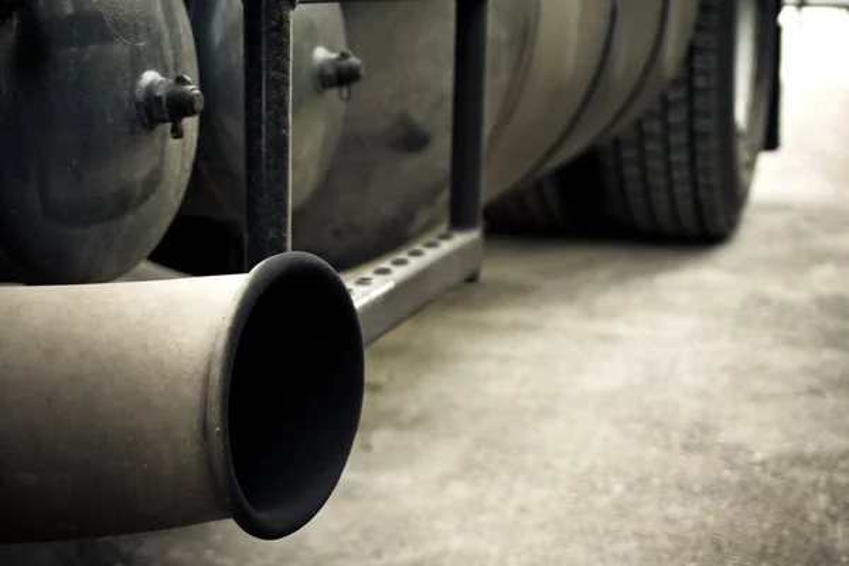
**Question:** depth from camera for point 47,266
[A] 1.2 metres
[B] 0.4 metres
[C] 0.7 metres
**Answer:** A

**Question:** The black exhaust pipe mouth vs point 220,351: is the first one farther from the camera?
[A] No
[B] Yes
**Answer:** B

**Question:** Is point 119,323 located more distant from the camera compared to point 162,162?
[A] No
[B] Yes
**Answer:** A

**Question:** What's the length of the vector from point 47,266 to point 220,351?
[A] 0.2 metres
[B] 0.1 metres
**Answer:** A

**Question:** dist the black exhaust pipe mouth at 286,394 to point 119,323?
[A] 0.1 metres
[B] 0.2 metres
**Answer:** B

